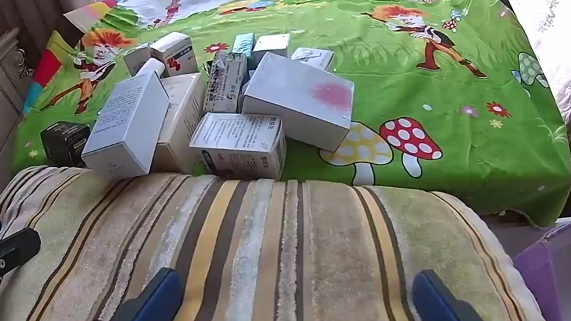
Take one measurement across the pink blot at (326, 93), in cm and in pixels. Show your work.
Real size ≈ 3.5 cm
Edge pixels: (312, 90), (351, 100)
Size in the image = √((351 - 312)² + (100 - 90)²) = 40 px
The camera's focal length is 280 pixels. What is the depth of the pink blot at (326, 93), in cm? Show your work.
Depth = focal length × real size / size in the image = 280 × 3.5 / 40 = 24.5 cm
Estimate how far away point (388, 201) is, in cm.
15.7
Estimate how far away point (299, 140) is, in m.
0.230
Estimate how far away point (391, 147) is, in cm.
23.9
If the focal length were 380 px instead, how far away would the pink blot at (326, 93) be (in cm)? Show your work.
Depth = focal length × real size / size in the image = 380 × 3.5 / 40 = 33.2 cm
